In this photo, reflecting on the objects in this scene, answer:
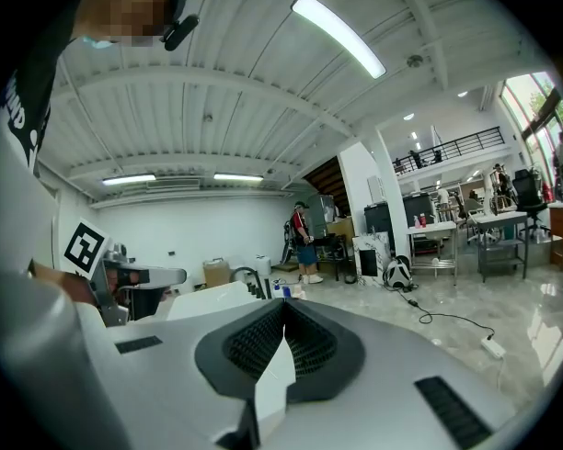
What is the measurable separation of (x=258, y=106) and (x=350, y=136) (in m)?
1.863

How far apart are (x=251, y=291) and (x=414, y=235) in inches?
104.30

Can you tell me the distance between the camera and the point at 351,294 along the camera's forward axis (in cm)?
180.7

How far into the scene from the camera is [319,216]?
143.58 inches

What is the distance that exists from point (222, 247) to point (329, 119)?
4.033 metres

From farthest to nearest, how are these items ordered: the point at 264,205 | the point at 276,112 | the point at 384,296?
the point at 264,205 > the point at 276,112 > the point at 384,296

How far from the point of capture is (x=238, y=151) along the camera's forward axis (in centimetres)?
269.4

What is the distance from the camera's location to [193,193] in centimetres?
325.3

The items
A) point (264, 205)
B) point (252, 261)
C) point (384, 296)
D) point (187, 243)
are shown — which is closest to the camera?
point (384, 296)

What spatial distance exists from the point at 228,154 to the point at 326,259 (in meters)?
3.182

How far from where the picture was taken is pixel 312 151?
3.135 meters

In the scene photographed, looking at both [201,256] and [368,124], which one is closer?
[368,124]

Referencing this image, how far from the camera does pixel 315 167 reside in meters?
3.516

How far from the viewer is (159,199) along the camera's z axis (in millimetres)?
3137

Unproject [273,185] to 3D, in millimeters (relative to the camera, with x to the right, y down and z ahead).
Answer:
(-278, -1368, 4755)

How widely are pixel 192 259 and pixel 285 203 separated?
3666mm

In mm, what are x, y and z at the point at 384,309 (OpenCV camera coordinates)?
(1168, 980, 1212)

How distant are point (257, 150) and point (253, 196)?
191.6cm

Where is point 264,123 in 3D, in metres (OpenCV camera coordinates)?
(-0.303, -1.737, 2.064)

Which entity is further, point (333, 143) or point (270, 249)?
point (270, 249)

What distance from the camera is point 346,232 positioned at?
2801 millimetres

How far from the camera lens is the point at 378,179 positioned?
133.87 inches

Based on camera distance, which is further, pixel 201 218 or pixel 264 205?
pixel 264 205
